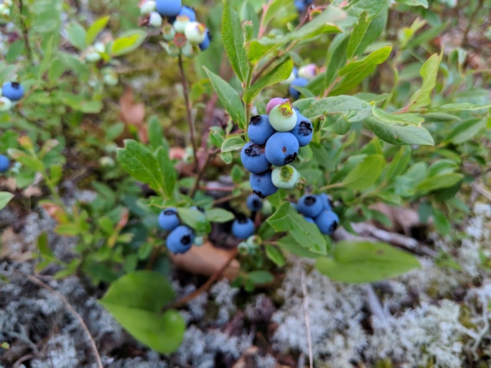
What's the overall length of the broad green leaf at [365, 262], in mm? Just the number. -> 41
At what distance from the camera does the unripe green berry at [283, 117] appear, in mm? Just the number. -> 120
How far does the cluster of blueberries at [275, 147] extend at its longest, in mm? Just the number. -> 26
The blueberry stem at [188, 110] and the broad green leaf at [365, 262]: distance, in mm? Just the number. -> 93
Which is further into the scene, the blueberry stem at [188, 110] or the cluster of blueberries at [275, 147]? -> blueberry stem
